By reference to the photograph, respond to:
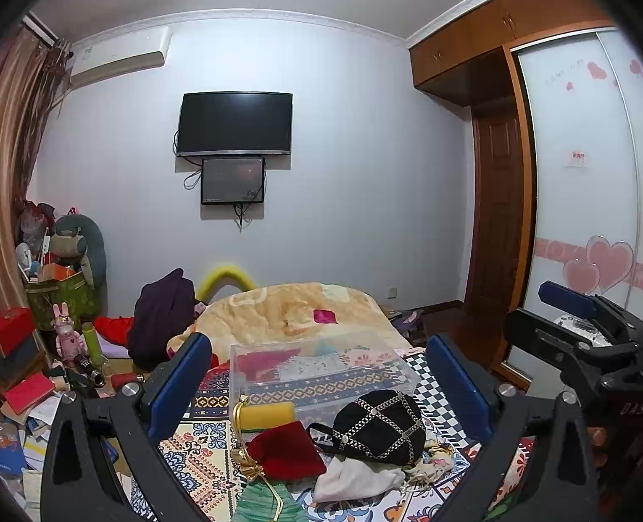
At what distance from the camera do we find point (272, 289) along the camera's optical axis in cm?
98.8

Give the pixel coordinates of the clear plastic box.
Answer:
(319, 368)

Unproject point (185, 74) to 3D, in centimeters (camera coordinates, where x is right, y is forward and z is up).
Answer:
(-92.5, 122.7, 127.3)

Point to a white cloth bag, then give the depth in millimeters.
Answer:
(353, 477), 196 millimeters

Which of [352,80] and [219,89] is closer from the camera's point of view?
[219,89]

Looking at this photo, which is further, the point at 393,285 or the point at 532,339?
the point at 393,285

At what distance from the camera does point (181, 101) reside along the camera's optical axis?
127.7 centimetres

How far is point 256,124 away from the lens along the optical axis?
1420mm

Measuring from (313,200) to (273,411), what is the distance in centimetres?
158.0

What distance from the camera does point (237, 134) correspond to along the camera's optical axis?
4.581 ft

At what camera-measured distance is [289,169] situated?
1615 mm

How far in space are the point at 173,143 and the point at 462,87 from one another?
224.6cm

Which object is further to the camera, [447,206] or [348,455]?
[447,206]

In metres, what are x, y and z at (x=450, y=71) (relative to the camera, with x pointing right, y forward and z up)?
(0.958, 1.342, 1.403)

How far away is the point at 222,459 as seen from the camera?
0.241 m

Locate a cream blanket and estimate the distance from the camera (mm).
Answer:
(293, 308), 924 mm

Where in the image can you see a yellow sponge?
(268,414)

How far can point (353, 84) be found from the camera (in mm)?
1607

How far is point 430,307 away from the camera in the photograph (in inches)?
88.92

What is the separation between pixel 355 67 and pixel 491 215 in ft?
5.552

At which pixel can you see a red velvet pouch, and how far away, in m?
[289, 449], 0.209 m

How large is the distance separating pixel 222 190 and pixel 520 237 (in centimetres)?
221.3

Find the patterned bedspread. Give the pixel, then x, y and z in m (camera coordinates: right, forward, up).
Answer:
(201, 452), at (-0.158, 0.245, -0.254)
